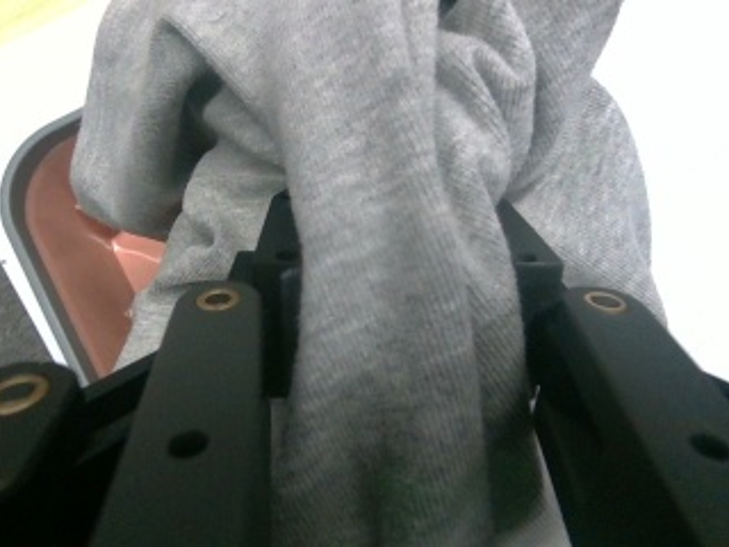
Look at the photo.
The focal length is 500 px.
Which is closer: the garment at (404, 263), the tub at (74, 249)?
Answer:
The garment
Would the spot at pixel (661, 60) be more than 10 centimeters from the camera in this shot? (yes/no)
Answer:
Yes
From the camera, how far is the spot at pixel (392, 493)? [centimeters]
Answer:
7.0 centimeters
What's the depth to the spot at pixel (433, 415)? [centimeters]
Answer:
6.9 centimeters
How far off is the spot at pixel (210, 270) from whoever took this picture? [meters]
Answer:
0.106 meters
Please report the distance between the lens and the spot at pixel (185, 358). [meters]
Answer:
0.064 meters
